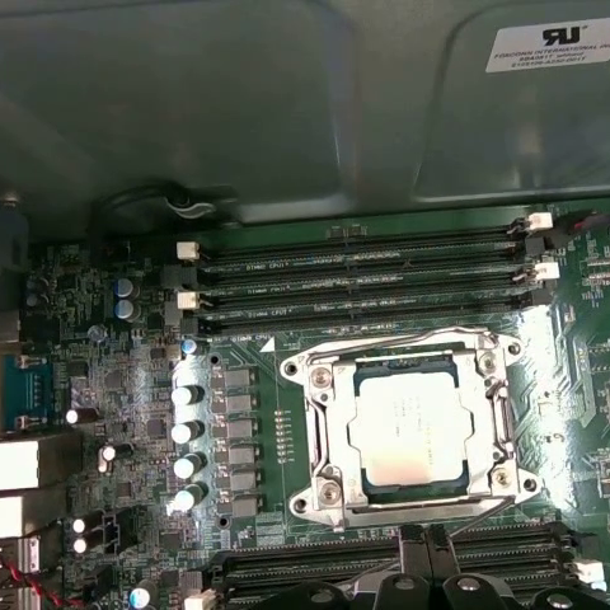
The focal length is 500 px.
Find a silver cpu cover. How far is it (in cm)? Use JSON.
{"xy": [325, 426], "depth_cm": 20.3}
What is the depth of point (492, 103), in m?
0.138
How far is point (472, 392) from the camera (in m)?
0.203
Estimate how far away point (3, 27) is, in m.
0.097
